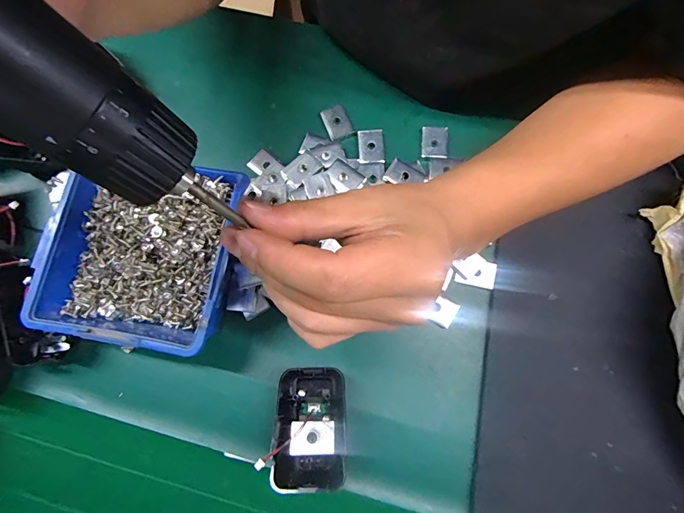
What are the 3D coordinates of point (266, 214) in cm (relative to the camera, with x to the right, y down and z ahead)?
(-3.3, -1.8, 16.8)

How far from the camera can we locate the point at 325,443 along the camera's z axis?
0.242m

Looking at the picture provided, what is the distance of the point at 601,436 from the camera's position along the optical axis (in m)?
0.253

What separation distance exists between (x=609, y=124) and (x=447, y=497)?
0.249 m

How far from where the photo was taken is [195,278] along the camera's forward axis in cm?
25.8

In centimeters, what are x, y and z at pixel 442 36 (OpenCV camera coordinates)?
(6.6, -14.3, 25.1)

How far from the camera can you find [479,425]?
261mm

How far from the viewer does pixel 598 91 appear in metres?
0.240

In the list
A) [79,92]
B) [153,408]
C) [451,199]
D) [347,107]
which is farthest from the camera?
[347,107]

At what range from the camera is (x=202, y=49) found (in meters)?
0.333

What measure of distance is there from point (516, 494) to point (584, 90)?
0.262 meters

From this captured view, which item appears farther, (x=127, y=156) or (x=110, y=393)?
(x=110, y=393)

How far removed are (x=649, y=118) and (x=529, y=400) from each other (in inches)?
7.40

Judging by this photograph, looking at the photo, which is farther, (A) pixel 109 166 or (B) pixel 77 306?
(B) pixel 77 306

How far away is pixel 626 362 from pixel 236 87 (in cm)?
36.2

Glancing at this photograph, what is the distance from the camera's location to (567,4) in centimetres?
19.7

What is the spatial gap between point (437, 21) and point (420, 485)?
11.69 inches

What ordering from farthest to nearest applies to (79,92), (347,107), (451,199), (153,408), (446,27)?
(347,107)
(153,408)
(446,27)
(451,199)
(79,92)

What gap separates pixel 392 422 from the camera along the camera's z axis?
10.35 inches

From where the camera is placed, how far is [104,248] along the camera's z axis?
0.260 metres

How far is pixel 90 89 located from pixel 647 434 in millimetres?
347

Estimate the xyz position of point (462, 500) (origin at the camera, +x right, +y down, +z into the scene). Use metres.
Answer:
(0.078, 0.157, 0.248)

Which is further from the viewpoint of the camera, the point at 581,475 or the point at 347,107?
the point at 347,107
